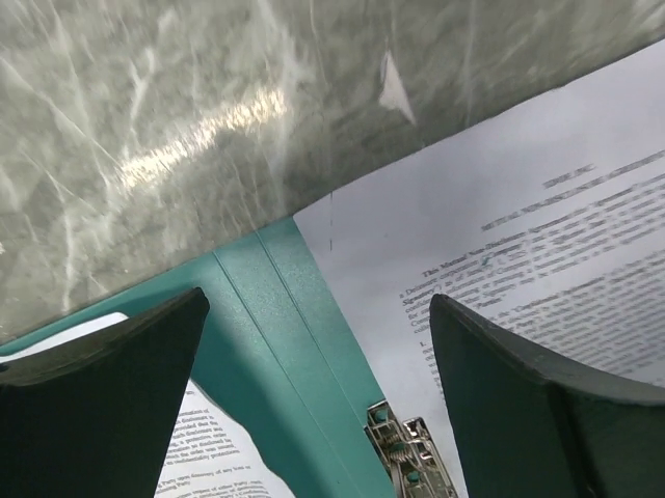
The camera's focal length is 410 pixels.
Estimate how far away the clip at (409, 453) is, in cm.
22.0
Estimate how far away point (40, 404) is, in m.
0.066
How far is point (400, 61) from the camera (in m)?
0.147
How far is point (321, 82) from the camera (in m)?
0.149
